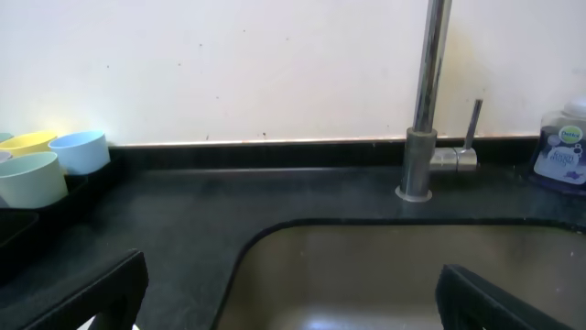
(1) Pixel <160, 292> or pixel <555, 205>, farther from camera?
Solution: Pixel <555, 205>
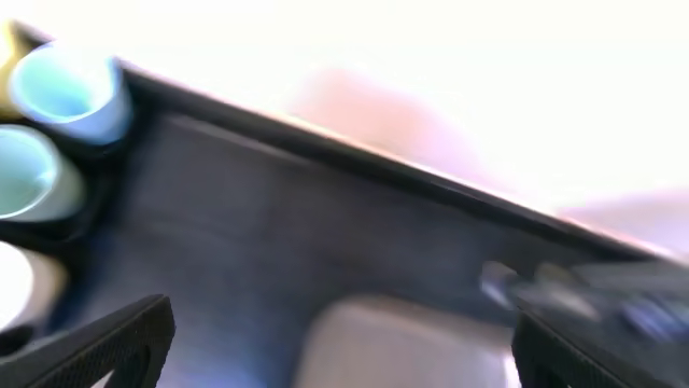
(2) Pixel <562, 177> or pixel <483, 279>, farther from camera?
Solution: Pixel <483, 279>
